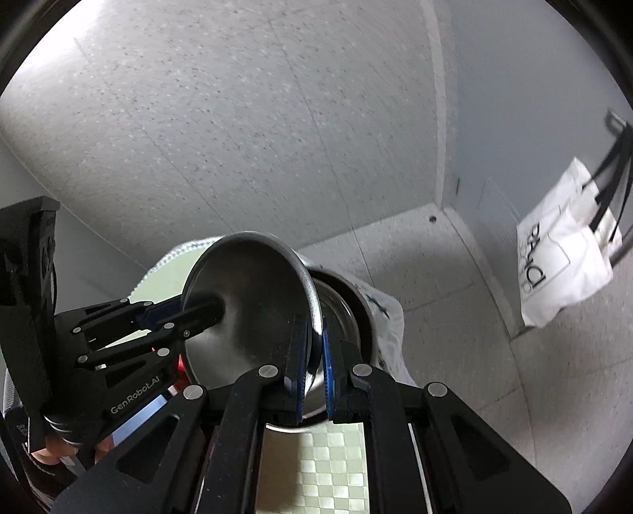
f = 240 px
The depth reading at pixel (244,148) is 35.4 inches.
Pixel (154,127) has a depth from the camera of 27.2 inches.
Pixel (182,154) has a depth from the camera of 33.0 inches.
